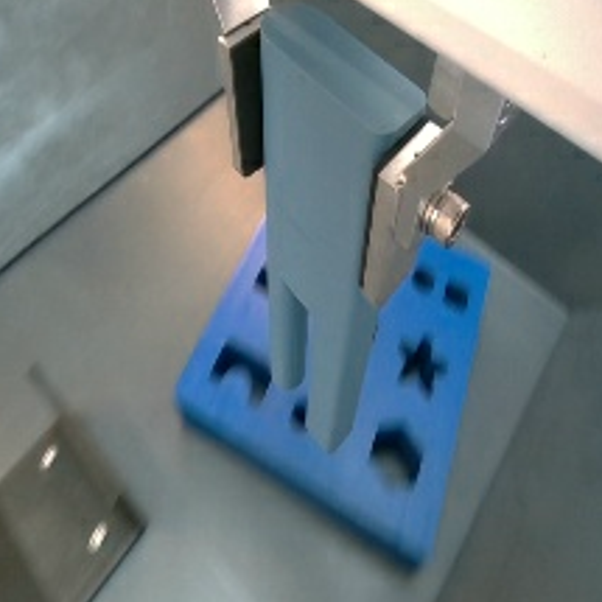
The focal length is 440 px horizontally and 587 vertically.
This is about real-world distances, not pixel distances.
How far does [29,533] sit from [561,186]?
0.550 m

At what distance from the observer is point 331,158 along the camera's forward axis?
122 mm

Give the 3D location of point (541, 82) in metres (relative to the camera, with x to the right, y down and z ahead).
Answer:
(0.038, -0.026, 0.069)

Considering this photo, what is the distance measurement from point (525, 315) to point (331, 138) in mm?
430

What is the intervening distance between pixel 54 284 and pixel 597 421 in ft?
1.775

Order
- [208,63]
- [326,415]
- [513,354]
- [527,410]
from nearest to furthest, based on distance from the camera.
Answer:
1. [326,415]
2. [527,410]
3. [513,354]
4. [208,63]

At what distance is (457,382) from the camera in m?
0.386

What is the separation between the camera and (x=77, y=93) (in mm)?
514

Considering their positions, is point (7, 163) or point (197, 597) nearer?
point (197, 597)

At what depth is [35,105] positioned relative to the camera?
49.2 centimetres

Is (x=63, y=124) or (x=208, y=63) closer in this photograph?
(x=63, y=124)

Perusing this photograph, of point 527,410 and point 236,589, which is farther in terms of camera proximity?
point 527,410

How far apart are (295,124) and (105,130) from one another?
0.484 metres

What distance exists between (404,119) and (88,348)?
42.3 cm

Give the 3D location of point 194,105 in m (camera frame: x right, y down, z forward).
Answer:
(-0.146, -0.202, 0.594)

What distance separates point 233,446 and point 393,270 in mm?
292

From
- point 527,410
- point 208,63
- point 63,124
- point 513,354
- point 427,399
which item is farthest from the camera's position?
point 208,63

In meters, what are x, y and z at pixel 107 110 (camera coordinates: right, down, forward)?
(-0.239, -0.177, 0.533)

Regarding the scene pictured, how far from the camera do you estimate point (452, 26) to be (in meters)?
0.075

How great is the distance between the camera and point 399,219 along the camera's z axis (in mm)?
110

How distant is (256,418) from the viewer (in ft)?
1.203

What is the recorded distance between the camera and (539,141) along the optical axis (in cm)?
43.9

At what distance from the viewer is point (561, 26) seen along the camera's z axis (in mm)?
64
